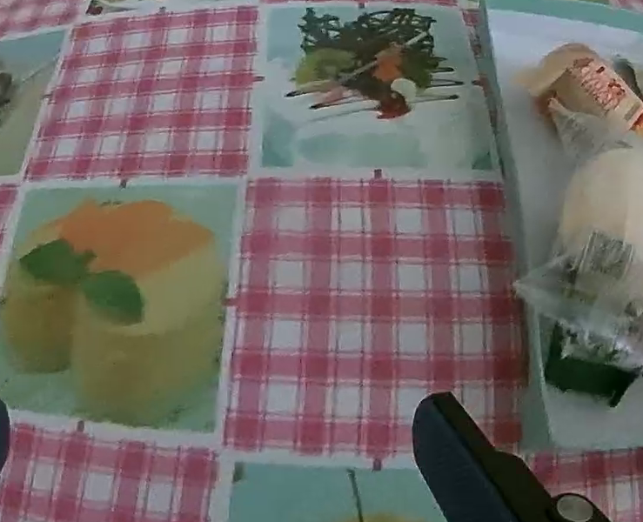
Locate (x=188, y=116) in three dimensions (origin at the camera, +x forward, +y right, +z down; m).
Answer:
(0.270, -0.069, -0.077)

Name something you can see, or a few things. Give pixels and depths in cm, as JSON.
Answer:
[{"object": "round white bun", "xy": [628, 210], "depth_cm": 16.5}, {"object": "shallow teal-rimmed tray", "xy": [524, 106], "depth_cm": 26.6}]

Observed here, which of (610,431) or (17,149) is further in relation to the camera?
(17,149)

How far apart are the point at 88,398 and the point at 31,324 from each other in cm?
4.9

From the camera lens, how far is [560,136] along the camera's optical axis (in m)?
0.24

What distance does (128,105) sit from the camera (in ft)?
0.90

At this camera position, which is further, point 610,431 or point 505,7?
point 505,7

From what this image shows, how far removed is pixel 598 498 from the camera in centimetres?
18.9

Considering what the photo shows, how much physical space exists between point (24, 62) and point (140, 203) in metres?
0.15

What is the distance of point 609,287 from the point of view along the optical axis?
16.7 cm

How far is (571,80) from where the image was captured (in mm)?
223

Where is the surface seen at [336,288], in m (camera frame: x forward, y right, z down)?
(0.231, 0.007, 0.012)

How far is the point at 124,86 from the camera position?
280 millimetres

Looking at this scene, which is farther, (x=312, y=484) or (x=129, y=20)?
(x=129, y=20)

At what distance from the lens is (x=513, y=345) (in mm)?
220

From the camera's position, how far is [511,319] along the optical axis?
22.5 cm

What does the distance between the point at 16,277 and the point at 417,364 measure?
0.635 ft

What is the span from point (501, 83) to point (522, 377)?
0.509ft
